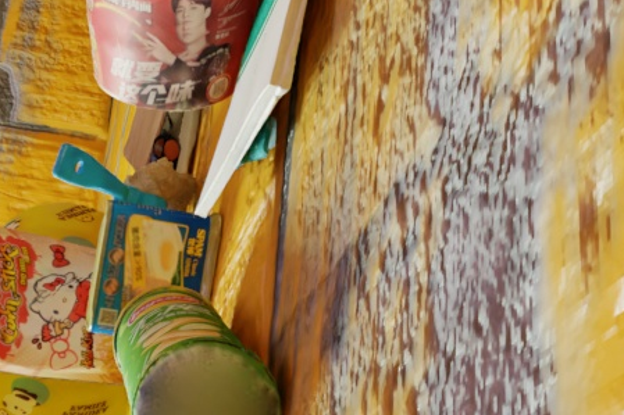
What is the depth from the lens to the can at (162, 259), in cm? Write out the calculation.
Opposite edges: (130, 204), (110, 334)
Real size across the view ≈ 9.6 cm
Size in pixels = √((130 - 110)² + (334 - 204)²) = 132 px
Focal length ≈ 1280 px
Distance = focal length × real size / size in pixels = 1280 × 9.6 / 132 = 93.1 cm
